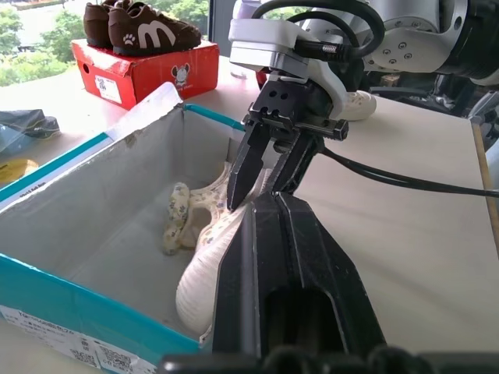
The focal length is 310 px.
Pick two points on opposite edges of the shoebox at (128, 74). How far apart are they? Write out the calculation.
Physical size: about 23.8 cm
Edges: (81, 74), (217, 75)
Apparent size = sqrt((217 - 81)^2 + (75 - 74)^2) = 136 px
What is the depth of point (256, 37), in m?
0.17
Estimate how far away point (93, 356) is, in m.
0.17
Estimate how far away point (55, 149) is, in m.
0.39
